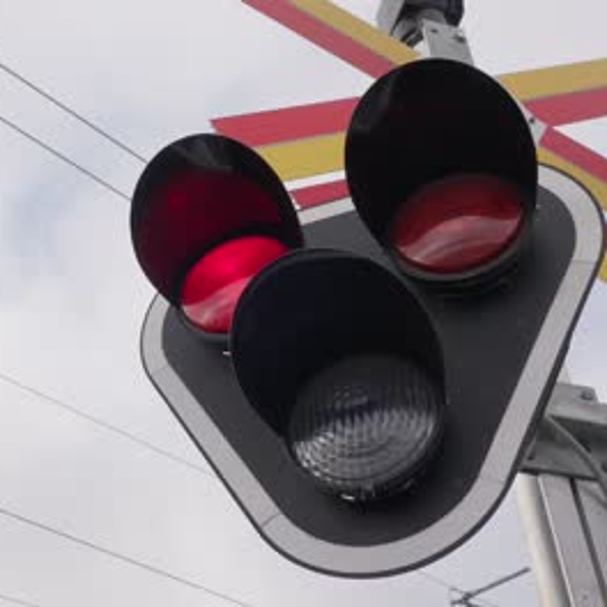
The segment joining the signal light hood seen at (329, 332) and the railway crossing signal seen at (366, 318) has a length of 6 cm.
The clear lens seen at (366, 426) lies at a distance from the red lens seen at (458, 224) of about 33 cm.
From the lens, the signal light hood seen at (329, 332) is about 195 cm away.
From where the picture was taken, the clear lens seen at (366, 426) is about 186 cm away.
Measured point to point, point (304, 316) and point (495, 196) are 31 cm apart.
